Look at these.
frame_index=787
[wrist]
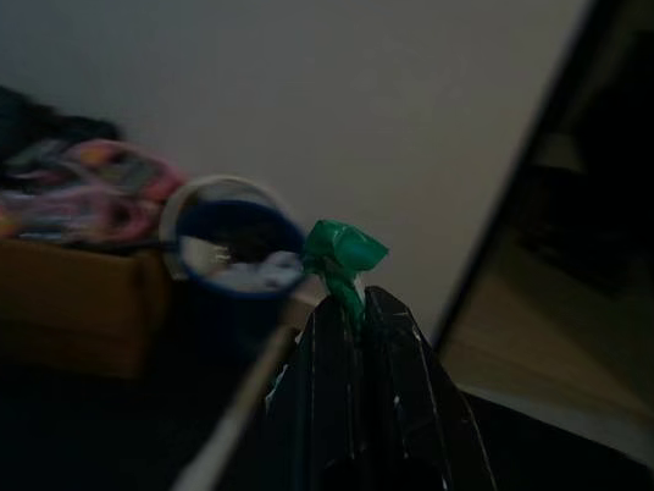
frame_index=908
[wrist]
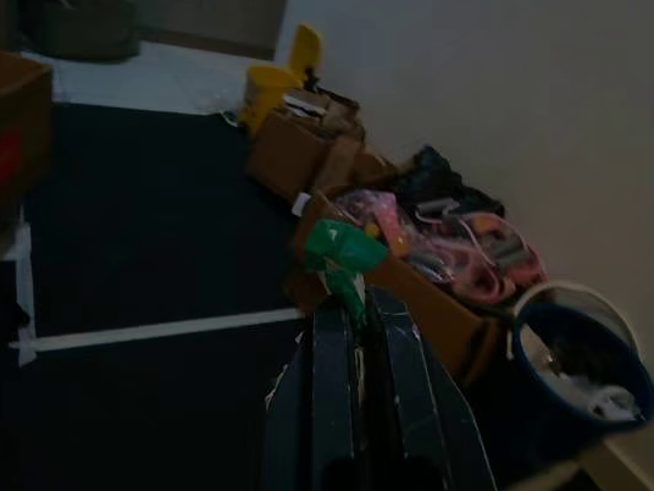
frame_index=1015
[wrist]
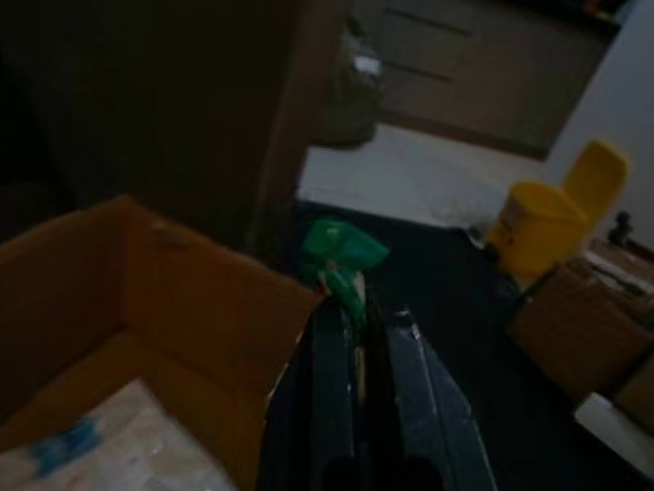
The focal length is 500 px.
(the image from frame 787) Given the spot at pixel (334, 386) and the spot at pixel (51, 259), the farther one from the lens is the spot at pixel (51, 259).
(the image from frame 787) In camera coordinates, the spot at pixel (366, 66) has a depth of 88.2 centimeters.
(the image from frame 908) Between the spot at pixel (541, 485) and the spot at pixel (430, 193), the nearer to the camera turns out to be the spot at pixel (541, 485).
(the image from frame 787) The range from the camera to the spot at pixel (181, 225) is 96.9 centimeters.
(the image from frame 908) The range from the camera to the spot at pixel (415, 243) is 104.1 centimeters.
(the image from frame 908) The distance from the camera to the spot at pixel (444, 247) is 104.1 centimeters.
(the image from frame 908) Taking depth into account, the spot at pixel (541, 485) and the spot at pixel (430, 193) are 66.4 centimeters apart.
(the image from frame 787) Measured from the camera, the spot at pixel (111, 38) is 100.1 centimeters away.
